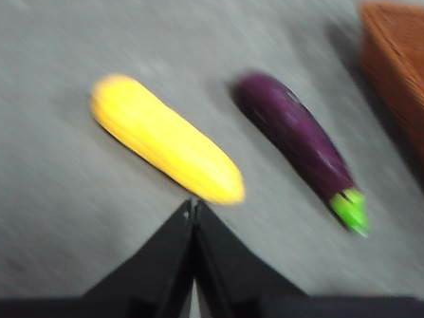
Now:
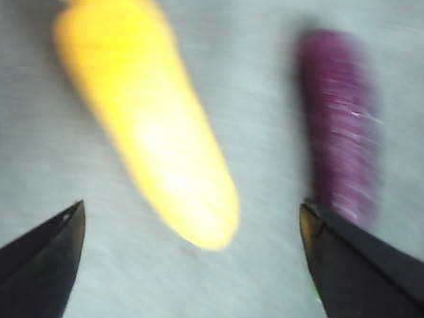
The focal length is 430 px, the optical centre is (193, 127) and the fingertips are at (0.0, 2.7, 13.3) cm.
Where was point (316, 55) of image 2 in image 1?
[253, 81]
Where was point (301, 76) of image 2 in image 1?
[246, 100]
